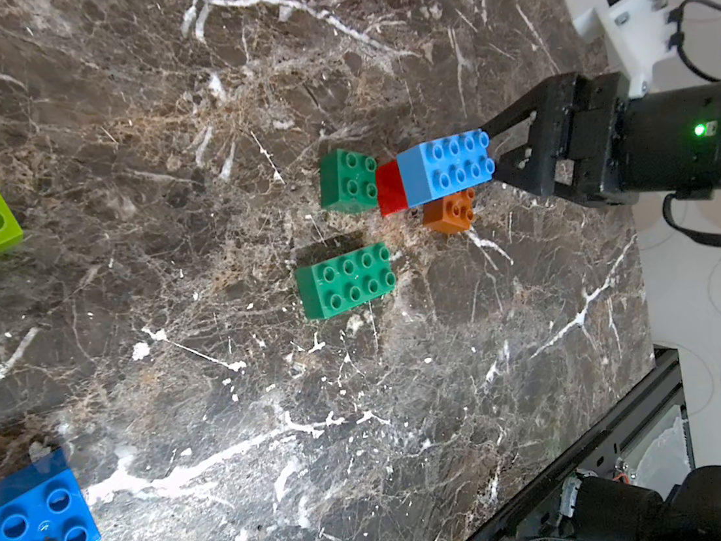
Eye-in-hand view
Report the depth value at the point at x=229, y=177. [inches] 10.0 in
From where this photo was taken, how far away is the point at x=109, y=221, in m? 0.205 m
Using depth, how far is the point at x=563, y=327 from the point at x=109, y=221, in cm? 44.1 cm
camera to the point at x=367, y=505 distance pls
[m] 0.297 m
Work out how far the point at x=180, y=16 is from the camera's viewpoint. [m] 0.245 m
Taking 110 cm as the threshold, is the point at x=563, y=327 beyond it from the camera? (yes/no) no
